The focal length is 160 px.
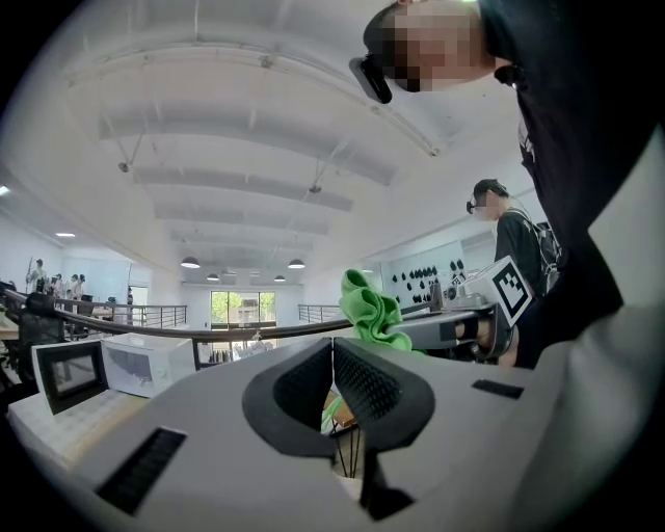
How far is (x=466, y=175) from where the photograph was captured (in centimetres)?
171.6

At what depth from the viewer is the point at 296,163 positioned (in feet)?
8.486

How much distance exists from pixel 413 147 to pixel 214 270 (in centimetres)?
686.9

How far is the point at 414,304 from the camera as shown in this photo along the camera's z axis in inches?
165.65

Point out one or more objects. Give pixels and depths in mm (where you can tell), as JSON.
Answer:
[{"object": "green cloth", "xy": [369, 309], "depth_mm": 141}, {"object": "white microwave", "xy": [145, 362]}]

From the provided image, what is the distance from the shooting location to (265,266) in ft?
19.804

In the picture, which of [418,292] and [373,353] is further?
[418,292]

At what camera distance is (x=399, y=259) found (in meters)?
4.663

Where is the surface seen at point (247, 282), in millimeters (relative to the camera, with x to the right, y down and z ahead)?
(-3246, 734, 5733)

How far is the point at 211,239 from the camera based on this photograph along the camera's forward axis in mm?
4113

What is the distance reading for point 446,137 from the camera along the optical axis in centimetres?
166.6

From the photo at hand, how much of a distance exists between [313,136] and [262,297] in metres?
5.805

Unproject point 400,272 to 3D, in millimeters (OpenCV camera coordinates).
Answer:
(2148, 290, 4626)

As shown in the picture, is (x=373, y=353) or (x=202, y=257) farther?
(x=202, y=257)

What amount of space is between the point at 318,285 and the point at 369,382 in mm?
5722

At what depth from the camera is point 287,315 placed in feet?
20.428

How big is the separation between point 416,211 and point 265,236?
4.139 meters

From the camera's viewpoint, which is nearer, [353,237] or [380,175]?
[380,175]
